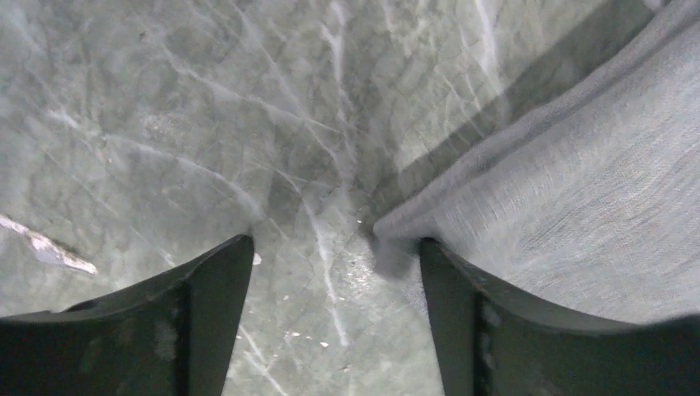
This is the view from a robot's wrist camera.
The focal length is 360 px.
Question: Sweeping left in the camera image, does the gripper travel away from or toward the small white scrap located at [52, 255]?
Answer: toward

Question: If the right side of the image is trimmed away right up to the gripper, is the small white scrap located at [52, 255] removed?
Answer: no

